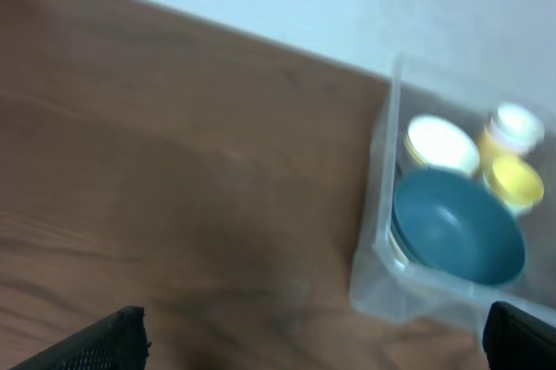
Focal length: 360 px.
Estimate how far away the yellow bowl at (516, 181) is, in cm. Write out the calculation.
Actual size ≈ 7.3 cm
Edge pixels: (494, 160), (535, 202)
Apparent size = √((535 - 494)² + (202 - 160)²) = 59 px
Distance from the camera = focal length · actual size / apparent size = 360 · 7.3 / 59 = 44.5 cm
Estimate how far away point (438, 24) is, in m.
0.649
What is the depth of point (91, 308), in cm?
34.0
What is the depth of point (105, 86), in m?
0.526
